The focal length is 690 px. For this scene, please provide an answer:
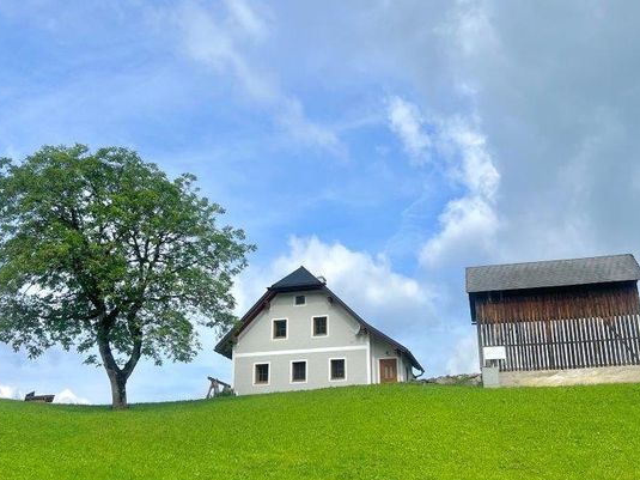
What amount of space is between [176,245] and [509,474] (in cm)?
2818

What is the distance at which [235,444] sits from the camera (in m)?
26.7

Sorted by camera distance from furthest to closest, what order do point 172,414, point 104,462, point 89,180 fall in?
point 89,180 → point 172,414 → point 104,462

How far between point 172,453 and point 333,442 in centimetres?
610

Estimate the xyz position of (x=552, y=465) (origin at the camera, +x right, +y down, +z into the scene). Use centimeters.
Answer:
(790, 766, 2323)

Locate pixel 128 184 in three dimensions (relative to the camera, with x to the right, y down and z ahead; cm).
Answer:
(-1192, -341, 4313)

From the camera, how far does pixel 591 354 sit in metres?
41.6

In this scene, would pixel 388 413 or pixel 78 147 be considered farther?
pixel 78 147

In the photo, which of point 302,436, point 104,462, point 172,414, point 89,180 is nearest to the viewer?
point 104,462

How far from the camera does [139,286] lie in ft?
138

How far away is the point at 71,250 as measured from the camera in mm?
40229

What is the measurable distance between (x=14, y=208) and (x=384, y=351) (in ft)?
86.9

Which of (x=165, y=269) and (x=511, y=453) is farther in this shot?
(x=165, y=269)

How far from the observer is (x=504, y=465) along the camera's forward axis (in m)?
23.4

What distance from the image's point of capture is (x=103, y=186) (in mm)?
43114

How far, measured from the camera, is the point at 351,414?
31751 mm

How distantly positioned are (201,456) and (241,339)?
26.0 metres

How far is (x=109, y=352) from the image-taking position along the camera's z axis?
42.7m

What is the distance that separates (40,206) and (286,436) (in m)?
23.0

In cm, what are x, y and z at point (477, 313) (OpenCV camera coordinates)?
(1025, 475, 4454)

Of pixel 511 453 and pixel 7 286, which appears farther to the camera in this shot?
pixel 7 286

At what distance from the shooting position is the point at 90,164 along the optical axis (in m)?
42.6

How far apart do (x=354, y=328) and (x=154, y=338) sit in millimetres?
14101
